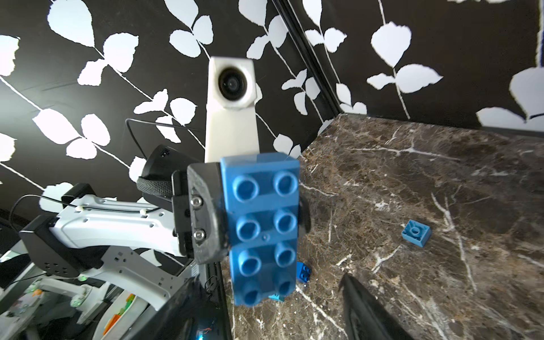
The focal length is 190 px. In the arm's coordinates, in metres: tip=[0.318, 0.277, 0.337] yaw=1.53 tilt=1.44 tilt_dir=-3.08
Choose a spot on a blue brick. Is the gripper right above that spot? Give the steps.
Blue brick: pixel (259, 177)
Where the gripper would land: (270, 283)
Gap right in the image ≈ 0.027 m (measured in the arm's xy plane; from this camera angle, the point appears left of the landing spot)
Gap up in the image ≈ 0.013 m
Image right, in the arm's axes = (cos(yaw), sin(yaw)) = (cos(1.53), sin(1.53)) = (0.041, 0.999)
Image up, in the arm's axes = (-sin(yaw), cos(yaw)) = (-0.999, 0.041)
Move = gap right × image right + gap up × image up = 0.027 × (0.041, 0.999) + 0.013 × (-0.999, 0.041) = (-0.012, 0.028) m
Goal = tip + move = (0.318, 0.277) + (-0.012, 0.028) = (0.306, 0.305) m
Distance to move = √((-0.012)² + 0.028²) = 0.030 m
Lined up (within 0.02 m)? 0.030 ≥ 0.02, so no
